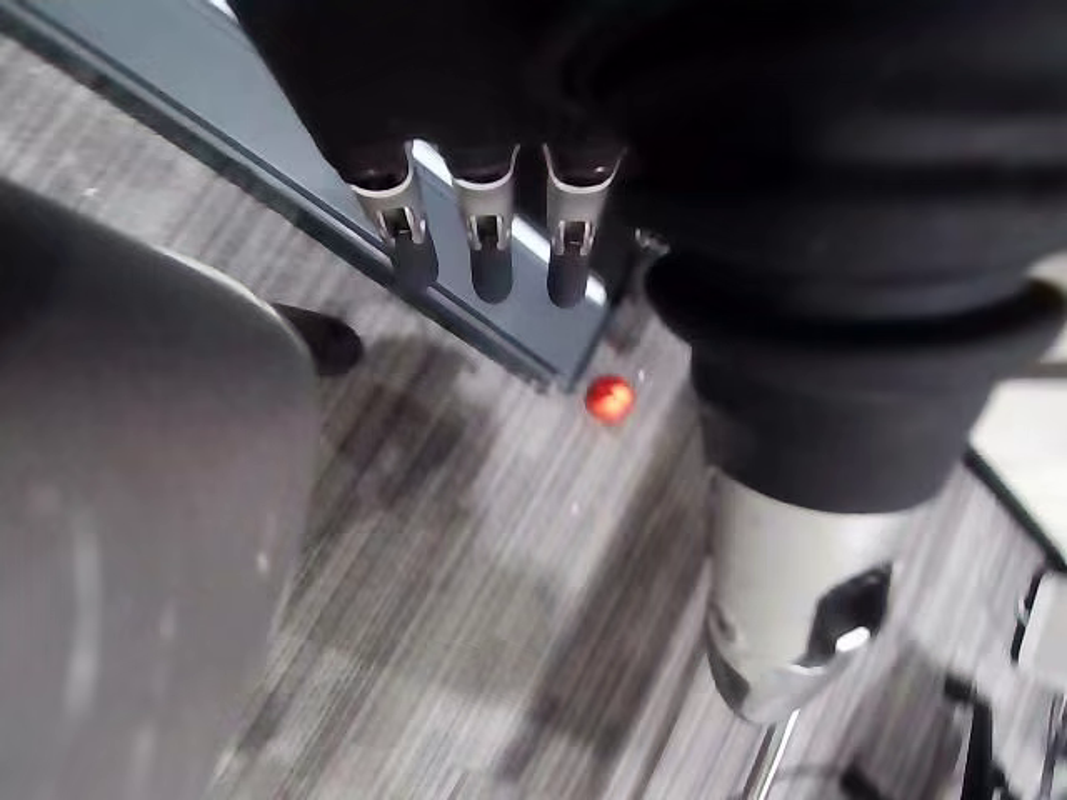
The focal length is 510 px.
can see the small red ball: YES
